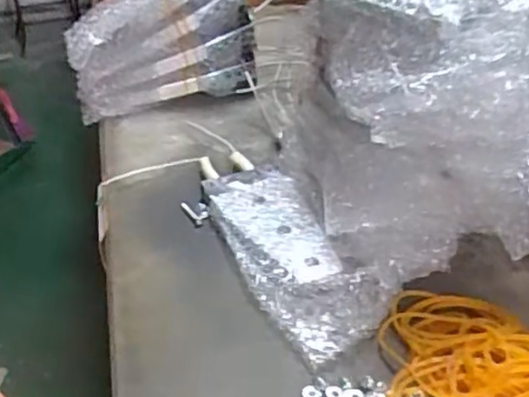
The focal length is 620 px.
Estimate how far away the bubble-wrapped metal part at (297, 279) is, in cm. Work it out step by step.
Edges: (203, 180), (350, 348)
True size ≈ 13.8 cm
Apparent size = √((350 - 203)² + (348 - 180)²) = 223 px
Distance from the camera = focal length × true size / apparent size = 620 × 13.8 / 223 = 38.4 cm
